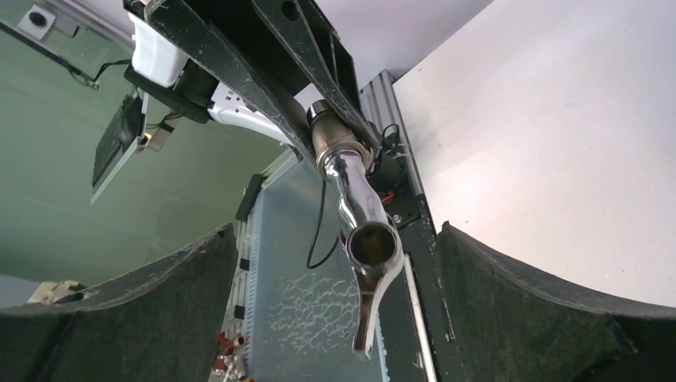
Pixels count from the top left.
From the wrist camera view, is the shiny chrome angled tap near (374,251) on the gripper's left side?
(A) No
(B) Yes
A
